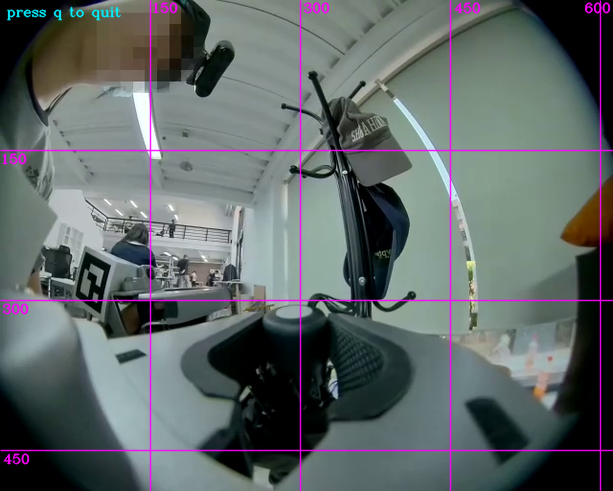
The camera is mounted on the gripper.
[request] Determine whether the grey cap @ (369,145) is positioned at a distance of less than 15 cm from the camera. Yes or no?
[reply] No.
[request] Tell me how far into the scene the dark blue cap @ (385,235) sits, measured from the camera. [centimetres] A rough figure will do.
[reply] 29
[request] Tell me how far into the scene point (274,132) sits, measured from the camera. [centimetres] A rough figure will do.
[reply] 166
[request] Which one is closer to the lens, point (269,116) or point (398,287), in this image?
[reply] point (398,287)
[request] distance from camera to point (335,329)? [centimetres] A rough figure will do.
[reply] 9
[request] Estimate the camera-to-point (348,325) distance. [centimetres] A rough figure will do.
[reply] 9
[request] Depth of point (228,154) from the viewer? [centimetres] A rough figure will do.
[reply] 191
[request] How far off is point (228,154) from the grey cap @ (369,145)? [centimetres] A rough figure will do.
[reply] 242
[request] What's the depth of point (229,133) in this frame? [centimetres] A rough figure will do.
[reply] 155
